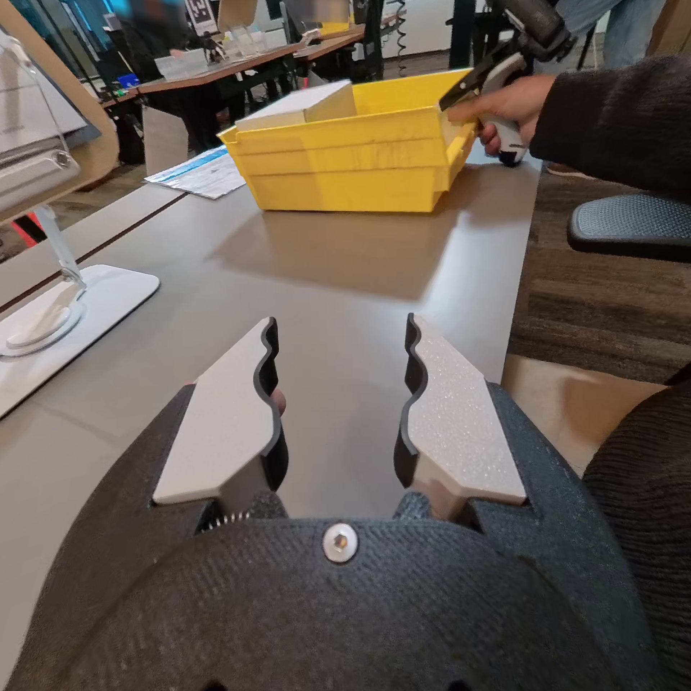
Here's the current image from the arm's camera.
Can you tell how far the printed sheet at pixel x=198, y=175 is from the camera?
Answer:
61.5 centimetres
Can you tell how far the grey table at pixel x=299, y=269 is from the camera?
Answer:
33.3 centimetres
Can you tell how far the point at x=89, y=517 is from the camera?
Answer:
5.7 centimetres
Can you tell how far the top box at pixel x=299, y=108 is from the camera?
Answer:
36.0 centimetres
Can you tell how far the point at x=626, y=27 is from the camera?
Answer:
135.4 centimetres
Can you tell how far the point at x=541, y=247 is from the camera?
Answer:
142.0 centimetres
